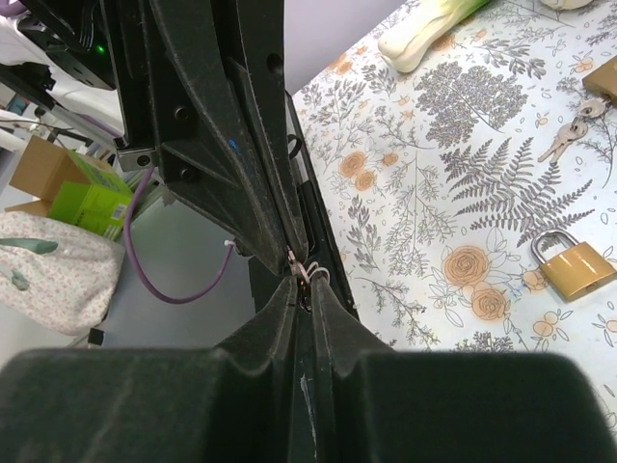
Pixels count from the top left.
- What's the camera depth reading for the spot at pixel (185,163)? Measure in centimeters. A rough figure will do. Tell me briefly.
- 18 cm.
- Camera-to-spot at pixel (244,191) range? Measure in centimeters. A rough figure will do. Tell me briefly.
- About 15 cm from the camera.
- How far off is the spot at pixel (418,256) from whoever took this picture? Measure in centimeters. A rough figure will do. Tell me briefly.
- 37 cm or so.
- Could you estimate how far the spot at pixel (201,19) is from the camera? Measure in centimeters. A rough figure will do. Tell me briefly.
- Approximately 13 cm.
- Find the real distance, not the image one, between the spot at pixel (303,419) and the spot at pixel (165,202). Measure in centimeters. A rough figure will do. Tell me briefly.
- ~60 cm
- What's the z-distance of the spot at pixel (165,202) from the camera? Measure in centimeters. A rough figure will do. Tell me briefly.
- 82 cm, roughly.
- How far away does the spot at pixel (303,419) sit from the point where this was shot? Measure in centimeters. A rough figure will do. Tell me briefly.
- Looks like 37 cm.
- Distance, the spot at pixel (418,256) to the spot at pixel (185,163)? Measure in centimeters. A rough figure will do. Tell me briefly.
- 26 cm
